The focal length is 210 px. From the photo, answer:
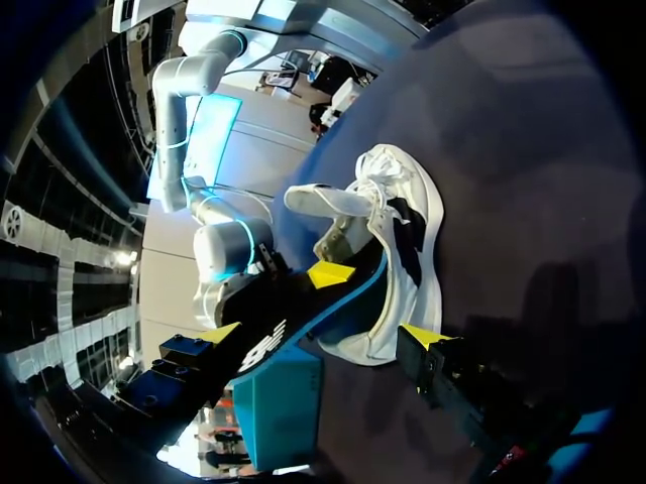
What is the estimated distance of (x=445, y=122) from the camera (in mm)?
223

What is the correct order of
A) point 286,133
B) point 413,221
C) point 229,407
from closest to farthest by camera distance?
point 413,221 → point 286,133 → point 229,407

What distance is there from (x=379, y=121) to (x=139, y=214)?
251.23 inches

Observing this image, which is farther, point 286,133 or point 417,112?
point 286,133

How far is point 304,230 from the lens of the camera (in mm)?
618

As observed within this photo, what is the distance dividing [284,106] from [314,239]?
2.889m

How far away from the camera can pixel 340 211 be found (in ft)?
0.602

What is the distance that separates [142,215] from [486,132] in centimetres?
652.6

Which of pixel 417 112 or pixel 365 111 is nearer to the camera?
pixel 417 112

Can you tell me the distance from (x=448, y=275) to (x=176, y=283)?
92.48 inches

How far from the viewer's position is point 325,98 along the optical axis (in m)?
2.468

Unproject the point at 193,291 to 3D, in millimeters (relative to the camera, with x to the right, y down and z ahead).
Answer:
(-1339, 472, 1921)

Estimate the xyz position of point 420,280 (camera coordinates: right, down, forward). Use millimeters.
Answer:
(100, 34, 197)

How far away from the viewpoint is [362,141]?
16.22 inches

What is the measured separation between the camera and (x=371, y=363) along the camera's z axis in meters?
0.175

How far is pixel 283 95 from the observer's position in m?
2.545

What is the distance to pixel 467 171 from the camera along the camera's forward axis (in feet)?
0.635

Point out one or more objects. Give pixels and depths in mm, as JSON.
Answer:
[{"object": "shoe", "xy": [404, 243], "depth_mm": 193}]
